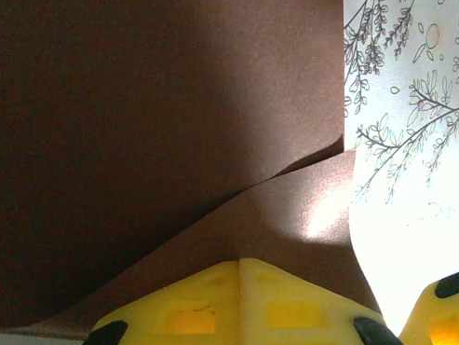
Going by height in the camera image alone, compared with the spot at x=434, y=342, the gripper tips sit higher.
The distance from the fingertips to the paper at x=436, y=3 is 11 cm.
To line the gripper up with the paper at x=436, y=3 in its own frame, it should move 7 cm right and 6 cm up.
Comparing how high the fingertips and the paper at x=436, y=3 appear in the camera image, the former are lower.
